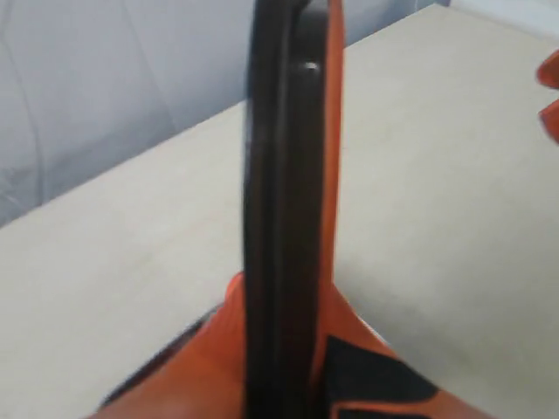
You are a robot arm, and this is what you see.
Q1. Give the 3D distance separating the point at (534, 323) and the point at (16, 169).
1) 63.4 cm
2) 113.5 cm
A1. 1

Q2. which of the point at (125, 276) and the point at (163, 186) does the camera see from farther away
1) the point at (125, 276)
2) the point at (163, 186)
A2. 2

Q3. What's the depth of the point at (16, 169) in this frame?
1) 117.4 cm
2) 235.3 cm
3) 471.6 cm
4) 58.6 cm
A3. 4

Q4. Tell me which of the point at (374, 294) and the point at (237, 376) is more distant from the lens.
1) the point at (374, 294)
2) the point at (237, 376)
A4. 1

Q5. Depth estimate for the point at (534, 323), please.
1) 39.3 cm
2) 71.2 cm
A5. 1

